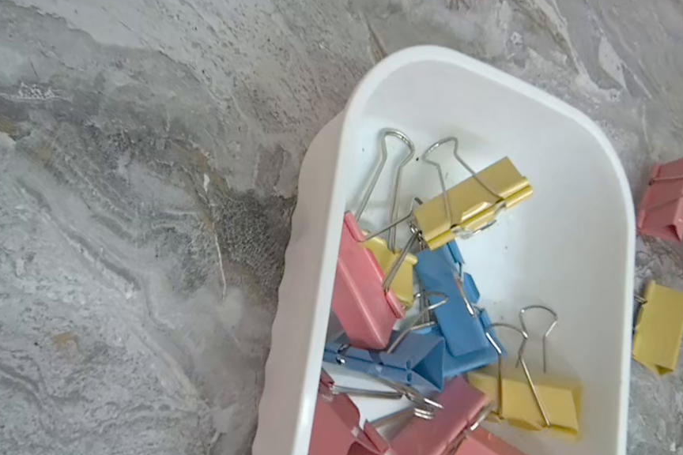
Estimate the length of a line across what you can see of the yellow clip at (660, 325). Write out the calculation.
Actual span ~ 5.1 cm
Edges: (650, 369), (670, 287)
Apparent span = sqrt((670 - 650)**2 + (369 - 287)**2) = 84 px
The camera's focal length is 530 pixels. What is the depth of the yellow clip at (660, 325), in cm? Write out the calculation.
Depth = focal length * actual span / apparent span = 530 * 5.1 / 84 = 32.2 cm
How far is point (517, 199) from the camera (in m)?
0.239
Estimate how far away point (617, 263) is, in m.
0.251
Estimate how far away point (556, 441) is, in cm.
25.7
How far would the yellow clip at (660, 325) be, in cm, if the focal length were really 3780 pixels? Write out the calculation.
Depth = focal length * actual span / apparent span = 3780 * 5.1 / 84 = 229.5 cm
